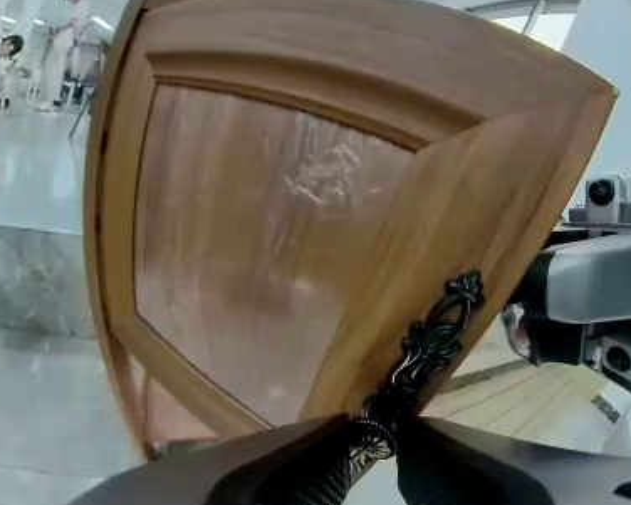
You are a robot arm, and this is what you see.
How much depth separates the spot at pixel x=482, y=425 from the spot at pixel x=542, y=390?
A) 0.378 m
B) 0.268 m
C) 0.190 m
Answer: B
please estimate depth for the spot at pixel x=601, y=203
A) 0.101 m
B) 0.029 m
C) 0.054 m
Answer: A
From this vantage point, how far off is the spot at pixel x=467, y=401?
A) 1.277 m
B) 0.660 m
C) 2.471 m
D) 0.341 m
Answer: B
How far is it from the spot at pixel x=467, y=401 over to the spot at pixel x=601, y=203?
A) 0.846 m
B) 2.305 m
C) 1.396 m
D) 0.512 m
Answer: A
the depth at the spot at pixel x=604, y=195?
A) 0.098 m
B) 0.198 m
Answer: A
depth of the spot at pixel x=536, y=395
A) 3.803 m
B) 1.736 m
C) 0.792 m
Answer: C
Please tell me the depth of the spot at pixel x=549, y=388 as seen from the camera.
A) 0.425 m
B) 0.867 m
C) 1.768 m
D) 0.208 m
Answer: B
